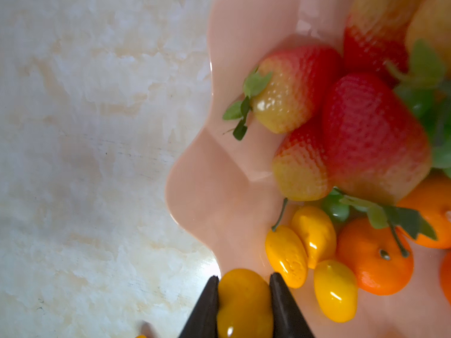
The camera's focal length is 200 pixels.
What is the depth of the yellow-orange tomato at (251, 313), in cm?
7.6
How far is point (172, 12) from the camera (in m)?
0.178
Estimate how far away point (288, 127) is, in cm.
11.8
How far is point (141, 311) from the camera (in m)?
0.222
